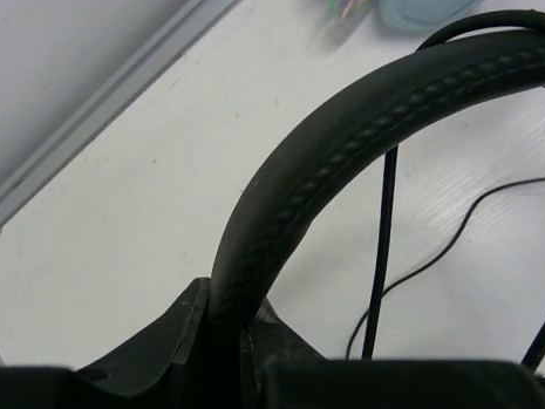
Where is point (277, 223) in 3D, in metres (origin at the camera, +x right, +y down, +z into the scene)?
(0.001, 0.004, 0.099)

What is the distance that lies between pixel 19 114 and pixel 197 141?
0.226 metres

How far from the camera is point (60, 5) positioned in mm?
462

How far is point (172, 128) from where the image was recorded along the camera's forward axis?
20.09 inches

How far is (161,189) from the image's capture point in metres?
0.505

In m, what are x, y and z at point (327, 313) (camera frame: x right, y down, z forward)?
(0.053, 0.107, 0.446)

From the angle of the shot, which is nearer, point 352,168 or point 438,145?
point 352,168

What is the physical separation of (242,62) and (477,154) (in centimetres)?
25.2

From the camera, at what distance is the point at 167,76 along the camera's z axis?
0.521 metres

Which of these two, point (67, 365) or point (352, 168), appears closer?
point (352, 168)

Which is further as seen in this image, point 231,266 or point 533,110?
point 533,110

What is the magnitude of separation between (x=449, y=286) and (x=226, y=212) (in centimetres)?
22.8

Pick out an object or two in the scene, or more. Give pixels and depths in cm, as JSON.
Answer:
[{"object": "metal rail", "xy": [100, 103], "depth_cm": 55.7}]

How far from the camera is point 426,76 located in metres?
0.096

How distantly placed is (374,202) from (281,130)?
119 millimetres

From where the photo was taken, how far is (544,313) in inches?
15.80

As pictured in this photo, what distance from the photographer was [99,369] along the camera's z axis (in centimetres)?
7.4

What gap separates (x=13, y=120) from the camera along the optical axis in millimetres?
537
